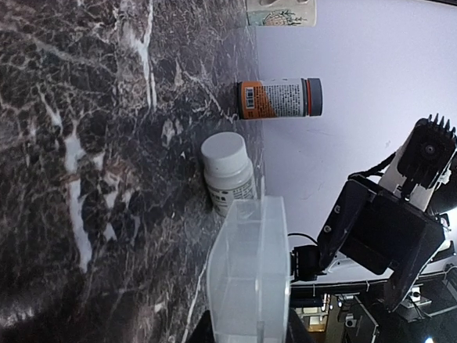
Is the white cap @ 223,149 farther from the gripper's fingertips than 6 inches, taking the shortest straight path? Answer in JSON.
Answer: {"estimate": false}
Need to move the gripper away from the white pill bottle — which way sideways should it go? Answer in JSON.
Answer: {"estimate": "right"}
